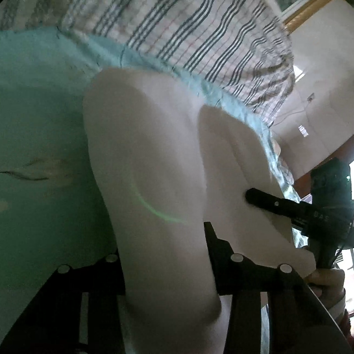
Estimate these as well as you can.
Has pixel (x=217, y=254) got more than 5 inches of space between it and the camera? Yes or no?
No.
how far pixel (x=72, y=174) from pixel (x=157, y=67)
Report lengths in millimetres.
Around 273 millimetres.
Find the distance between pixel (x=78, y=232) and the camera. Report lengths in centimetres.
Around 13.2 centimetres.
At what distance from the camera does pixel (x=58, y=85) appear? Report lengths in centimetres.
Around 16.1 centimetres.
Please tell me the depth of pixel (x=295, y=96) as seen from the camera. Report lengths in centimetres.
Around 100.6 centimetres.
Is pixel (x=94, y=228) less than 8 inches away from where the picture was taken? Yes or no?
Yes.
